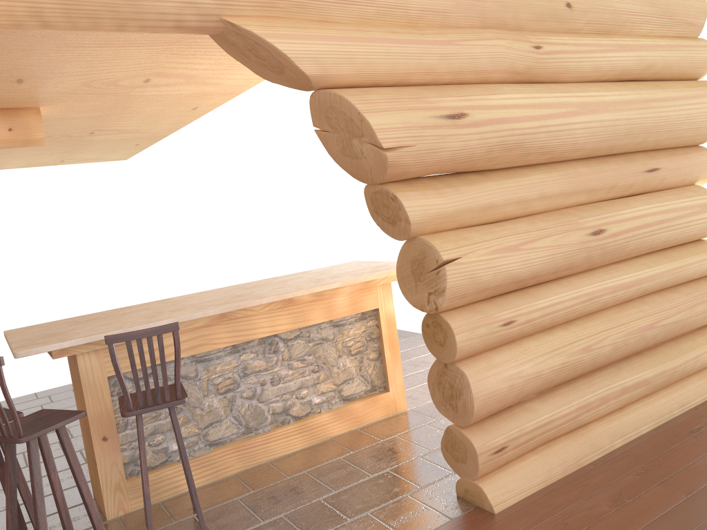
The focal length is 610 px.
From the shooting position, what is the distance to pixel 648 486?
11.7ft

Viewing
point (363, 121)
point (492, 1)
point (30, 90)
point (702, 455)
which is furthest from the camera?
point (30, 90)

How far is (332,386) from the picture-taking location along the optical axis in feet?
16.5

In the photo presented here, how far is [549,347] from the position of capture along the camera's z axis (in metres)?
3.87

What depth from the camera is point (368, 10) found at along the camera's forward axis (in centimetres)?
316

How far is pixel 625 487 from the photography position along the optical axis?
11.8 feet

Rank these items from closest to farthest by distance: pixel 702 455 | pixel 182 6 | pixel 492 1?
pixel 182 6
pixel 492 1
pixel 702 455

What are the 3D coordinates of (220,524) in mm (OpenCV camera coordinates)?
(-829, 1616, 3817)

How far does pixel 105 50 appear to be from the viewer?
12.9 ft

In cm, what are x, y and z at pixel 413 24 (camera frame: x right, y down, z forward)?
(33, -132, 337)

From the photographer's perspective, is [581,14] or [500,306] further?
[581,14]

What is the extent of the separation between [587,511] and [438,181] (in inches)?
79.8

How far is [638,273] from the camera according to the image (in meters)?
4.38

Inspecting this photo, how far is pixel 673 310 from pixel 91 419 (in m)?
4.18

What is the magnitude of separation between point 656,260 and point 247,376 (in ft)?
10.5

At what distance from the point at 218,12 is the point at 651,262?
349 cm

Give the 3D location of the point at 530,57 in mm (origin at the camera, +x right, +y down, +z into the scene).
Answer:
(1094, -1282, 3783)

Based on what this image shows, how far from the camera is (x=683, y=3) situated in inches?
181

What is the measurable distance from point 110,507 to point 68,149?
18.1 ft

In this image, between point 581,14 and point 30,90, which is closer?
point 581,14

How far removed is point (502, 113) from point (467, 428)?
1861mm

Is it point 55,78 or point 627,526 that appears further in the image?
point 55,78

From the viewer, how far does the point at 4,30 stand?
3314 millimetres
